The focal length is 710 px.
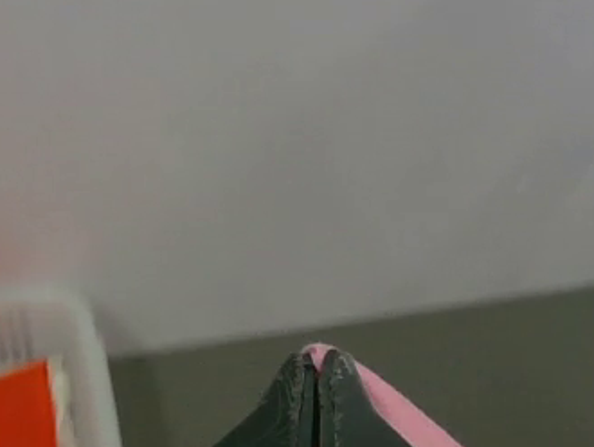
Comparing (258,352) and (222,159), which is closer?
(222,159)

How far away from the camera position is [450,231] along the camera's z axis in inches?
27.58

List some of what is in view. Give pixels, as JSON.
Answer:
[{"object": "white wire-mesh basket", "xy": [98, 388]}]

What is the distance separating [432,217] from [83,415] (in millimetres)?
364

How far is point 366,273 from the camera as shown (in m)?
0.71

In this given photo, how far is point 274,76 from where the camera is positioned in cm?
52.0

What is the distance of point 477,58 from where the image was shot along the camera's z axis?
0.56 m

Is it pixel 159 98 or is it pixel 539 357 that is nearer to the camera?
pixel 159 98

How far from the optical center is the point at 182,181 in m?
0.56

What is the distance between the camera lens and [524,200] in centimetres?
70.5

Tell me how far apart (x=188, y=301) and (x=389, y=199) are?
210 millimetres

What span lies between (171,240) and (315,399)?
0.50m

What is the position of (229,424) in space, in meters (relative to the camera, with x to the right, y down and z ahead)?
(-0.062, 0.185, 0.636)

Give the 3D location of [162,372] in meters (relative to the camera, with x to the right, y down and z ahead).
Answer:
(-0.128, 0.143, 0.668)

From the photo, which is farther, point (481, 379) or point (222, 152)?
point (481, 379)

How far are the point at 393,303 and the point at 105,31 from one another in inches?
16.77

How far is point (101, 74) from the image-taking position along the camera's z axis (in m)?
0.48

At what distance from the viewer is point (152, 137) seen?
525mm
